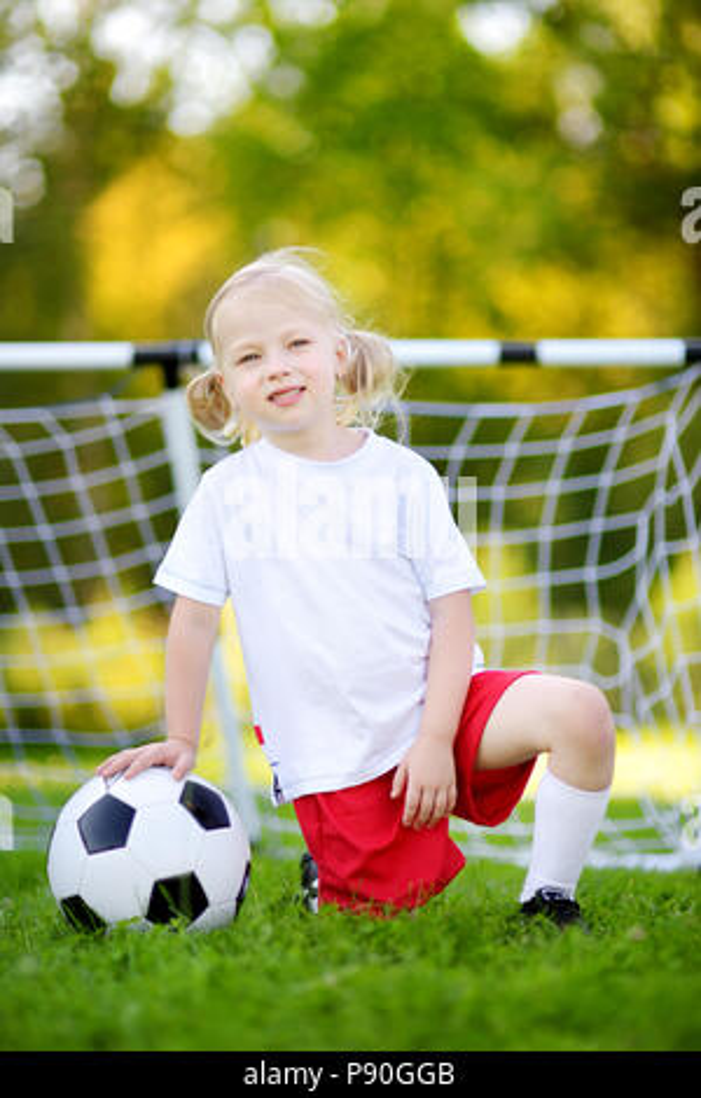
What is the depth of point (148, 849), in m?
2.977
